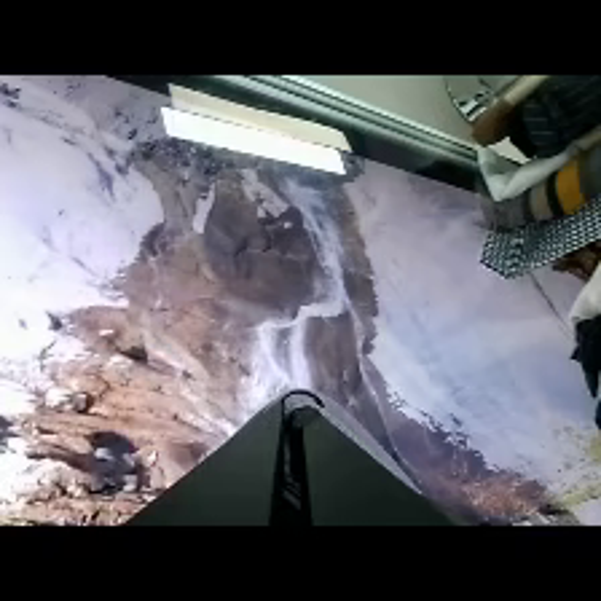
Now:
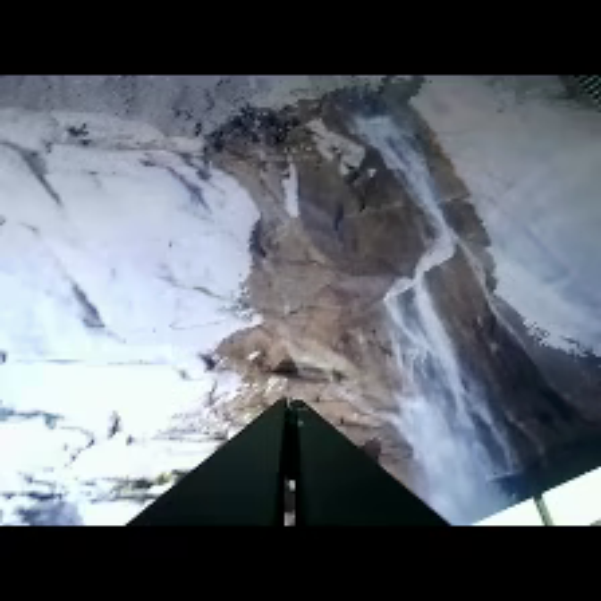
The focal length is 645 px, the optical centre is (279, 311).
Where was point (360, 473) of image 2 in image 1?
on the gripper
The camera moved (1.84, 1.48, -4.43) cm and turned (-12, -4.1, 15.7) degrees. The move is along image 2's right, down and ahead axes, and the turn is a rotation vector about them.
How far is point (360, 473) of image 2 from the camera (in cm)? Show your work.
Match in image 1: it moves with the camera, so can't triangulate
Estimated depth ≈ 12.4 cm
